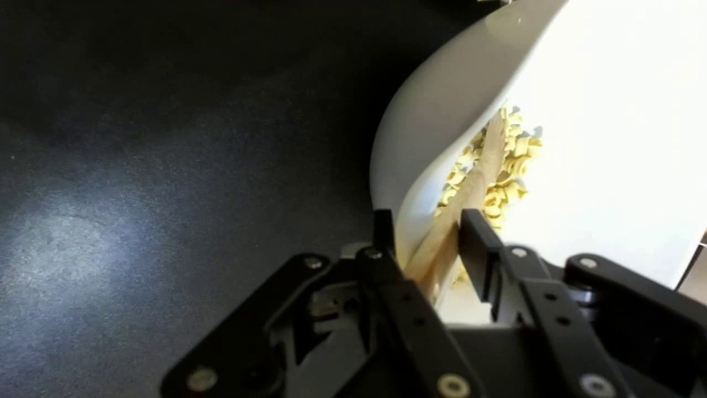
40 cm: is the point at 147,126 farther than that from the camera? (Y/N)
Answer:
N
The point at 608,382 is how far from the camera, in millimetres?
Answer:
approx. 71 mm
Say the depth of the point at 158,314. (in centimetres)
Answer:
approx. 29.4 cm
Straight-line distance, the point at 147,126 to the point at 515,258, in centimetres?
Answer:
approx. 23.2 cm
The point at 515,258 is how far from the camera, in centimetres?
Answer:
approx. 12.8 cm
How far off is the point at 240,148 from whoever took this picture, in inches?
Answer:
approx. 11.3 in
